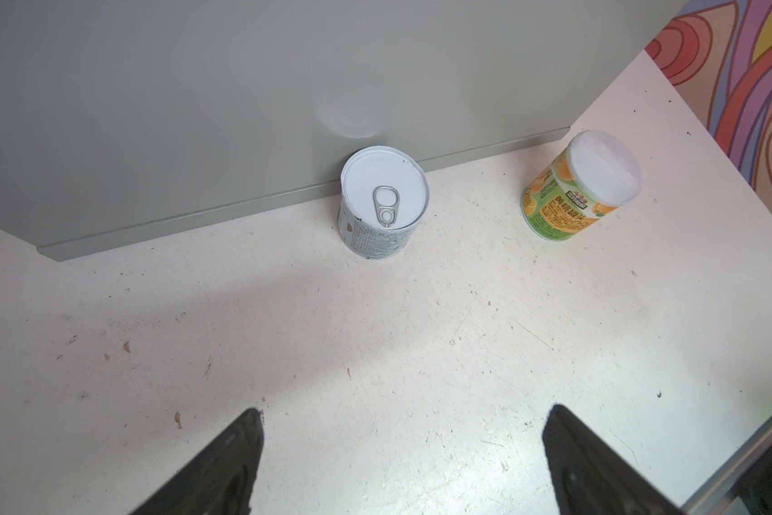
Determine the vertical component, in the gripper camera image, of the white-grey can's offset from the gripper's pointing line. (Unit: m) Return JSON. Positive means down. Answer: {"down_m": -0.020}
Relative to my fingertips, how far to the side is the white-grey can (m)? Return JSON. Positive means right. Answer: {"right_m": -0.010}
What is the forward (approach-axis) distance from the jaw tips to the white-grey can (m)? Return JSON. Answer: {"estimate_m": 0.184}
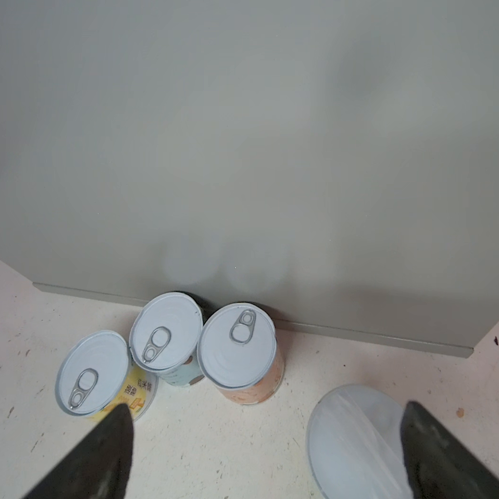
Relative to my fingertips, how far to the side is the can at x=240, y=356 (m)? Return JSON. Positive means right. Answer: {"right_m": -0.016}
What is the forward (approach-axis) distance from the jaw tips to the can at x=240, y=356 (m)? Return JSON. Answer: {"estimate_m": 0.150}
